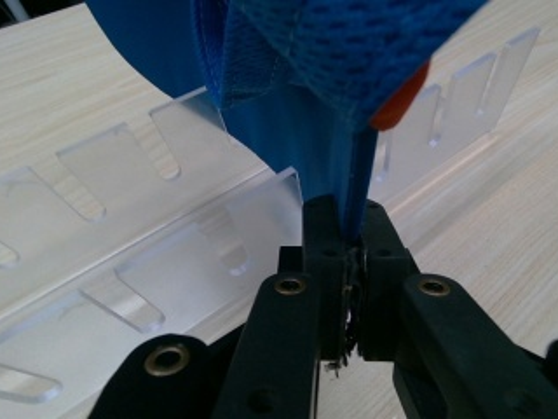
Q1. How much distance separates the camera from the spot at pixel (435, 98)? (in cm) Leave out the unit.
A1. 16.3

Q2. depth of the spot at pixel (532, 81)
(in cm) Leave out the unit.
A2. 25.8

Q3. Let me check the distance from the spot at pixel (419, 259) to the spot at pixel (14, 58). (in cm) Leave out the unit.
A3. 37.0

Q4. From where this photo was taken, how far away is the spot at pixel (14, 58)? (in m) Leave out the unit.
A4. 0.342

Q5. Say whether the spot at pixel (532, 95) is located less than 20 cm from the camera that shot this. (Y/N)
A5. N.

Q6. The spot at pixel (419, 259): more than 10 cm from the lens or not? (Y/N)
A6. Y.

